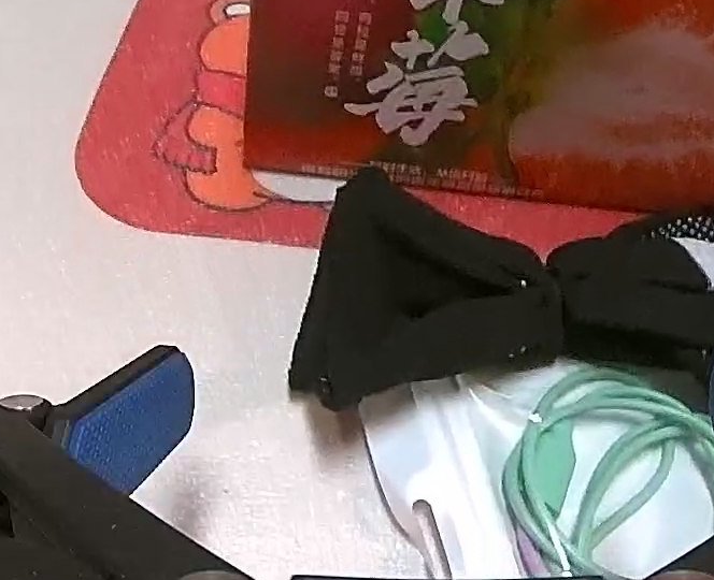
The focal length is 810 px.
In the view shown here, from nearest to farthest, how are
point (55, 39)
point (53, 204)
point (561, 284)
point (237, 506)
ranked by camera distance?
1. point (237, 506)
2. point (561, 284)
3. point (53, 204)
4. point (55, 39)

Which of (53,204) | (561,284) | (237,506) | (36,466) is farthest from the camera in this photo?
(53,204)

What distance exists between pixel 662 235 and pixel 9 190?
225 mm

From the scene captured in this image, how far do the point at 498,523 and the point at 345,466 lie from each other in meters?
0.04

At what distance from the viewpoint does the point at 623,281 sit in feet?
0.76

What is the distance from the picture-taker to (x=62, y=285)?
0.24m

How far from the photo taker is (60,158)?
0.883 ft

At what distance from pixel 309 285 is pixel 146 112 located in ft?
0.32

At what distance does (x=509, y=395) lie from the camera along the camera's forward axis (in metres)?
0.23

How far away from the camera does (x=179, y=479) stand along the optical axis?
0.672 feet

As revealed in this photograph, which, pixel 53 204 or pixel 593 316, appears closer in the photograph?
pixel 593 316

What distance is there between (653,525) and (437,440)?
6.6cm

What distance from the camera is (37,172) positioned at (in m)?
0.26

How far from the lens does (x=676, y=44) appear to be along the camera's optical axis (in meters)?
0.23

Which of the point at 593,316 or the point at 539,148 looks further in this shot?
the point at 539,148

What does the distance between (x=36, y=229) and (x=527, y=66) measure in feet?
0.55

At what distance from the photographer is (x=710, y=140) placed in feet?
0.85

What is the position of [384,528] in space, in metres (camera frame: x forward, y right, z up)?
(0.203, 0.006, -0.062)

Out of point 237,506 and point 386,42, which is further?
point 386,42

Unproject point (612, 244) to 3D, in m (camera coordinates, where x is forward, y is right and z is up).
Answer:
(0.249, 0.082, 0.014)

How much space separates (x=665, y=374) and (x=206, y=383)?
5.41 inches

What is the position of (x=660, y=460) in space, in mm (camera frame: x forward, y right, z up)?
(222, 87, -52)

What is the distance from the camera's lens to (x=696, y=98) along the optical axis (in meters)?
0.24
